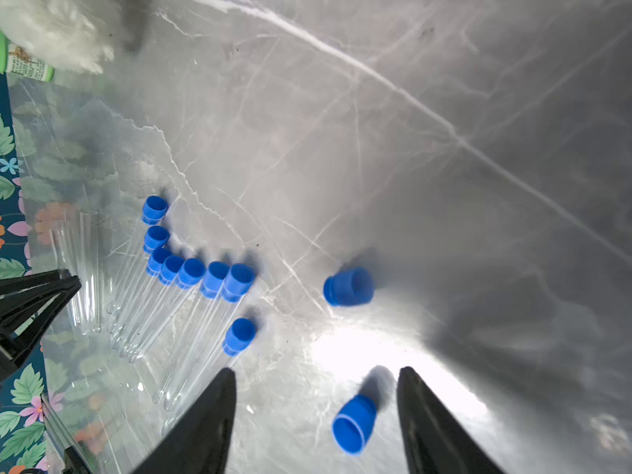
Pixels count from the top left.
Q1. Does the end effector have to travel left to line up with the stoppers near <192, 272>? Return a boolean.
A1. true

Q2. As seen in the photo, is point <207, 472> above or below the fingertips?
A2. below

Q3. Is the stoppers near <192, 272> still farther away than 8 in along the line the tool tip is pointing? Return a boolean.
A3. false

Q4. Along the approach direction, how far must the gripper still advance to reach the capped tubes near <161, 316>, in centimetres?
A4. about 11.6 cm

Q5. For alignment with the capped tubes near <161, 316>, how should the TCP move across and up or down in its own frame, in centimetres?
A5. left: 13.2 cm; down: 8.0 cm

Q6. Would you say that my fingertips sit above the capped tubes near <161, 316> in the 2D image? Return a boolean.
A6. false

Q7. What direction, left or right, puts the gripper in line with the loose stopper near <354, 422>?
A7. right

